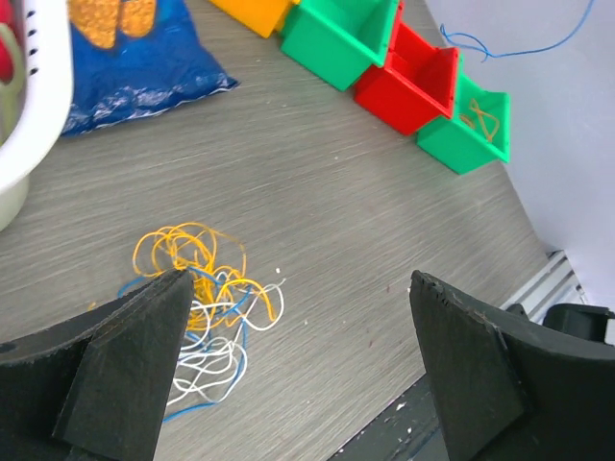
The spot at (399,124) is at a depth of 54.2 cm.
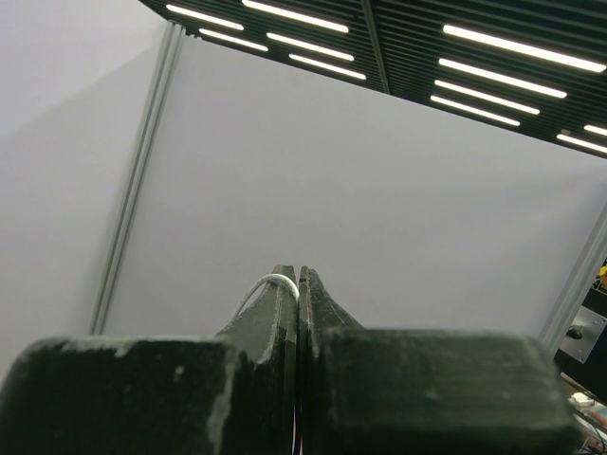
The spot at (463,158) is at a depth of 76.1 cm.
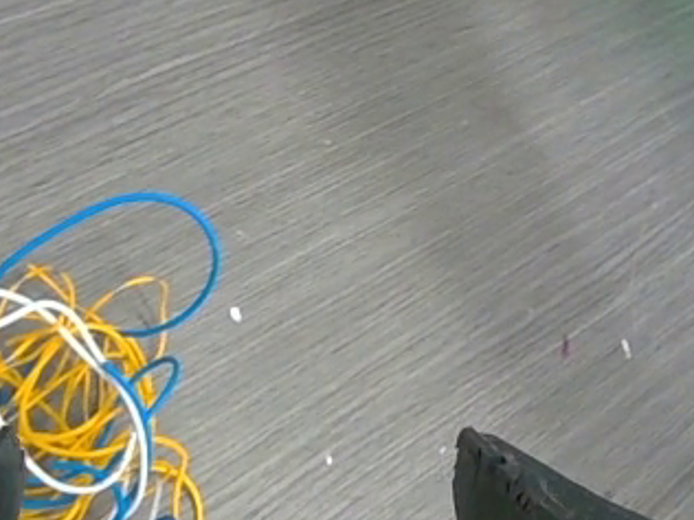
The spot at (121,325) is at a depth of 28.2 cm.
